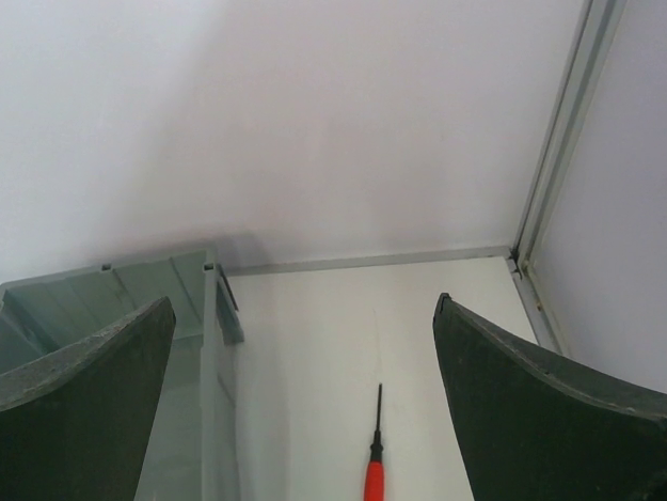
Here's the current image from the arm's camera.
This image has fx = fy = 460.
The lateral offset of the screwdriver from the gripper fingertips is 3.2 inches to the right.
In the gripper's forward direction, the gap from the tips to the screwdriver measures 2.0 inches.
